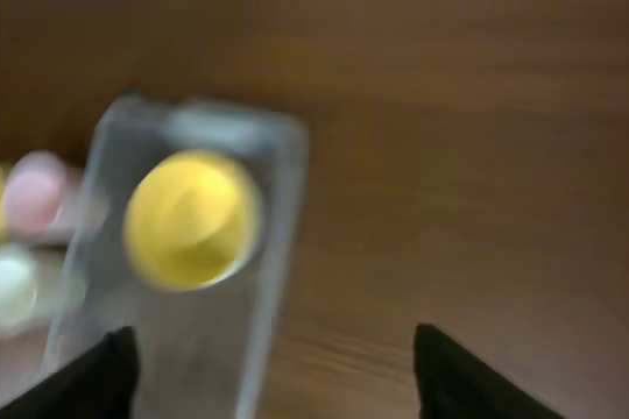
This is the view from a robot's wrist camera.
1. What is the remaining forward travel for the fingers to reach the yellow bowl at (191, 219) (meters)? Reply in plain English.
Along the tool axis, the yellow bowl at (191, 219) sits beyond the tool tip by 0.278 meters.
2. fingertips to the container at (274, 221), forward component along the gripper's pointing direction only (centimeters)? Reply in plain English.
Along where the gripper points, the separation between its tips and the container at (274, 221) is 28.1 centimeters.
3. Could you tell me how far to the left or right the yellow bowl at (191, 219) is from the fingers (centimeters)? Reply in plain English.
In the left-right direction, the yellow bowl at (191, 219) is displaced from the claw by 8.1 centimeters left.
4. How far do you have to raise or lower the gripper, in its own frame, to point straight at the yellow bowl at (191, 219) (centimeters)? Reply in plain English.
The TCP, moving up or down in the gripper's own frame to center on the yellow bowl at (191, 219), needs to go 10.2 centimeters down.
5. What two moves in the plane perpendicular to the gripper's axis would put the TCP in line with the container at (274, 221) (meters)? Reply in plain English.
The in-plane displacement from the gripper axis to the container at (274, 221) amounts to 0.005 meters right and 0.105 meters down.
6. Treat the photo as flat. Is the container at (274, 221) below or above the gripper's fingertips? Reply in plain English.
In the photo, the container at (274, 221) is above the gripper's fingertips.
